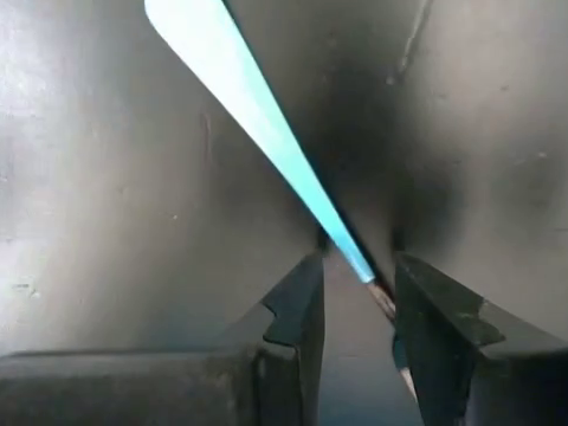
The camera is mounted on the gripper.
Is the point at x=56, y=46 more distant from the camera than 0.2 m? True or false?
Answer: false
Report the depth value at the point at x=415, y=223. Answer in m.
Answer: about 0.109 m
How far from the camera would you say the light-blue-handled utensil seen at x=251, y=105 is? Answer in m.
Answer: about 0.107 m
